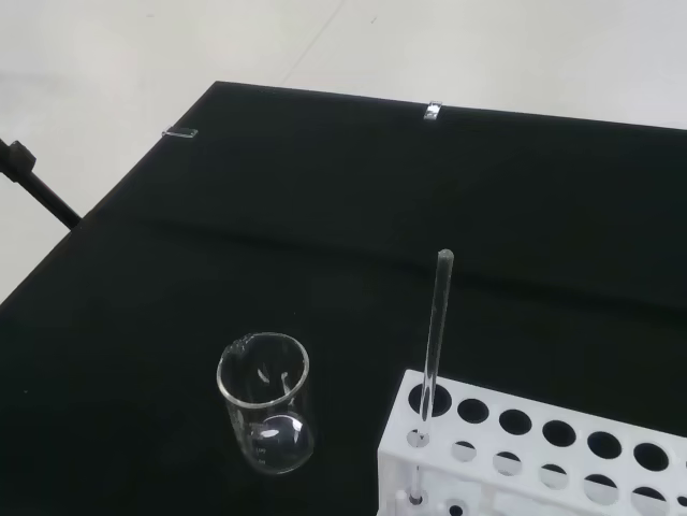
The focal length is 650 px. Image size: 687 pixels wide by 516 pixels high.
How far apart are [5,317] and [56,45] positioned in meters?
1.211

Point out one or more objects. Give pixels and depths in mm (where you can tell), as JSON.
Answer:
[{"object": "thin clear glass rod", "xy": [434, 332]}, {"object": "white test tube rack", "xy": [537, 450], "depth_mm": 428}, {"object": "small clear glass beaker", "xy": [266, 404]}]

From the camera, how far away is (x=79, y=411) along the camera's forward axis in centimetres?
57.7

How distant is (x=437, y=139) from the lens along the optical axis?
0.867 metres

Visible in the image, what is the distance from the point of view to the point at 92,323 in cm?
65.4

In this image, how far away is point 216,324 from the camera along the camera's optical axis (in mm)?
644

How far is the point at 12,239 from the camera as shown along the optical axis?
912mm

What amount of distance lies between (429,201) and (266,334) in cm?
33.3

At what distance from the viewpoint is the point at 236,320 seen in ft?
2.120

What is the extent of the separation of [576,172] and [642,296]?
209mm

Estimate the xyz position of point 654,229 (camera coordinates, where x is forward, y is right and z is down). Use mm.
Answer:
(712, 331, -31)

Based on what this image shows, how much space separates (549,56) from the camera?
3.283ft

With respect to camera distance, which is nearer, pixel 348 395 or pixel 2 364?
pixel 348 395

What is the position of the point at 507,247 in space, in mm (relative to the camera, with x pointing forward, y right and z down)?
(702, 171, -12)

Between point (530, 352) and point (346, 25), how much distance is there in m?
0.792

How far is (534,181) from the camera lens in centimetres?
78.8

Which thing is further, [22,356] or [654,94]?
[654,94]

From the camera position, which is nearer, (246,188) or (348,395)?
(348,395)
